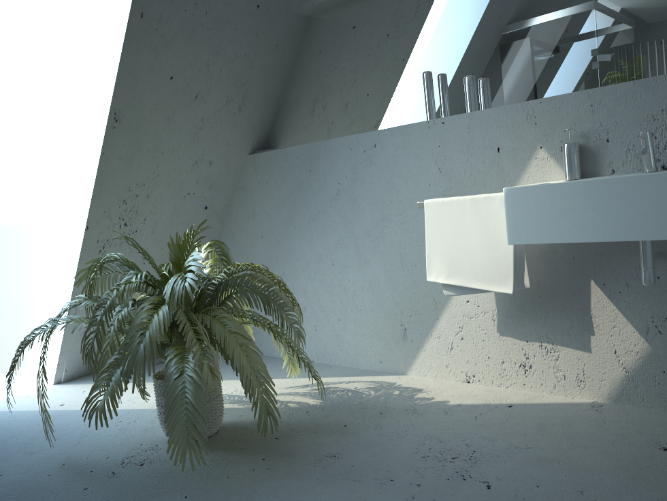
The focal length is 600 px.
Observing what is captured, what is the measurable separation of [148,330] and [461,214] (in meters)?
1.30

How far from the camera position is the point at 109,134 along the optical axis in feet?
9.34

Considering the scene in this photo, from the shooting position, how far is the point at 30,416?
3046 mm

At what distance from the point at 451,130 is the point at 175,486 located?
1.82 m

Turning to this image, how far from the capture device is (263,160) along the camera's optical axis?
138 inches

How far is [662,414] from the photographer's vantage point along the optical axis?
223 centimetres

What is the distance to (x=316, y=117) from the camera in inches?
132

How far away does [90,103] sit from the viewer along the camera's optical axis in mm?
2870

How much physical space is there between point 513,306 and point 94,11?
2.29 metres

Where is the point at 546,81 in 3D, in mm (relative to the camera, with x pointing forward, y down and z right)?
(2494, -700, 886)

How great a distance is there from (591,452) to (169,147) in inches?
93.8

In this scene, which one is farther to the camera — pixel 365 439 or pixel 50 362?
pixel 50 362

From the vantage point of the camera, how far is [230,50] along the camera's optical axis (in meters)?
3.04

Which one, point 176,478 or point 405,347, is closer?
point 176,478

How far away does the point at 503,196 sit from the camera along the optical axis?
7.70ft

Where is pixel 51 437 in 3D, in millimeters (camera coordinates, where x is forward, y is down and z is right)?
(2717, 835, -1263)

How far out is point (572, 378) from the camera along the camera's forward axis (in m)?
2.48

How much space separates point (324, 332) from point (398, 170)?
1032mm

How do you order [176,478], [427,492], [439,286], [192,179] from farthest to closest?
[192,179] > [439,286] > [176,478] > [427,492]

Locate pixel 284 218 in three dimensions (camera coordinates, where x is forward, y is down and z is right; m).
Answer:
(3.46, -0.18, -0.28)

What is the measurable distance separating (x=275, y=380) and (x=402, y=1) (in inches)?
79.1

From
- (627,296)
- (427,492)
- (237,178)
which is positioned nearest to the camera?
(427,492)

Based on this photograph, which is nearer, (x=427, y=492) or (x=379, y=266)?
(x=427, y=492)
